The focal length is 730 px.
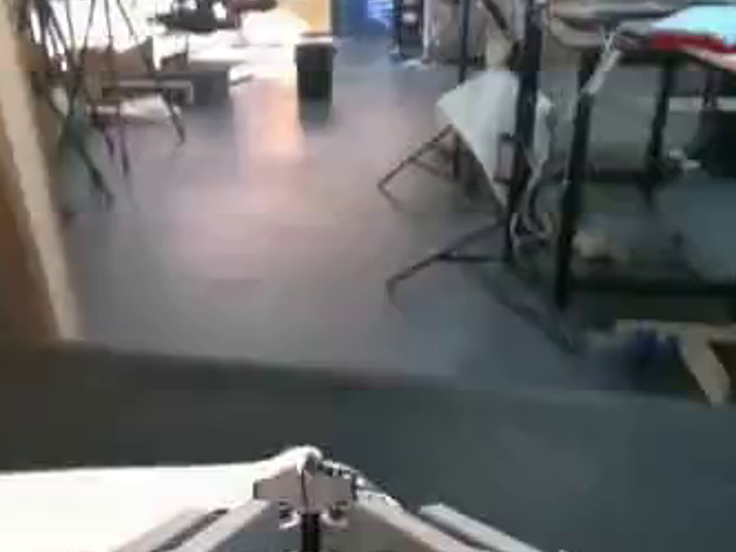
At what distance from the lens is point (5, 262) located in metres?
1.088

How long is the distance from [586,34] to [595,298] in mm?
758

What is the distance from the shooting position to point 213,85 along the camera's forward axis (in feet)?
17.351

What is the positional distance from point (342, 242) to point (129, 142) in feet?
6.740

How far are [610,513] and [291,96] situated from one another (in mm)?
5172

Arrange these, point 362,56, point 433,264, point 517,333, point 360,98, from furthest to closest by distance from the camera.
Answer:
1. point 362,56
2. point 360,98
3. point 433,264
4. point 517,333

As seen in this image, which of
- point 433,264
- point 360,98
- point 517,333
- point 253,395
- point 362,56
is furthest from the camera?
point 362,56

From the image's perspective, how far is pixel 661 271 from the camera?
255.3 cm

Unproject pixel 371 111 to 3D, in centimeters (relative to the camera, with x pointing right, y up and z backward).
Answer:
(0.3, 105.2, -476.1)

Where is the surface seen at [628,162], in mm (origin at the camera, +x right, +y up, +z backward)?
(1206, 526, -3620)

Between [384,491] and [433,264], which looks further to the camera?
[433,264]

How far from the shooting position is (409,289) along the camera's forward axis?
2429 mm

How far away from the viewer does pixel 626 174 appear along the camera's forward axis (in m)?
3.498

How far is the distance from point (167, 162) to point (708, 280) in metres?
2.660

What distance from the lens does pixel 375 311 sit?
7.497 feet

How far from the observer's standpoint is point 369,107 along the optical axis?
4829mm

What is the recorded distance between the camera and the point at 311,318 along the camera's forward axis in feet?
7.416

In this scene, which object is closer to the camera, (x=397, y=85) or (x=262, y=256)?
(x=262, y=256)

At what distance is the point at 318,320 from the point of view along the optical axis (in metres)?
2.246

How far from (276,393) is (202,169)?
3.410 m

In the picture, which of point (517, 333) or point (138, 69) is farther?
point (138, 69)

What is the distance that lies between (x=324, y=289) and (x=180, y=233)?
0.801 metres

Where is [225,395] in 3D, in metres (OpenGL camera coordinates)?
(-0.088, -0.073, -0.434)
